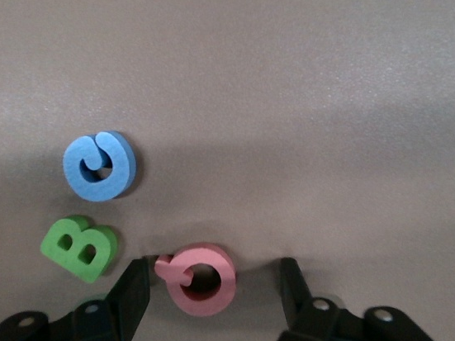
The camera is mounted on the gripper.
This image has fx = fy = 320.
1. Find the true width of the small green letter. [centimetres] Just the number.
3.2
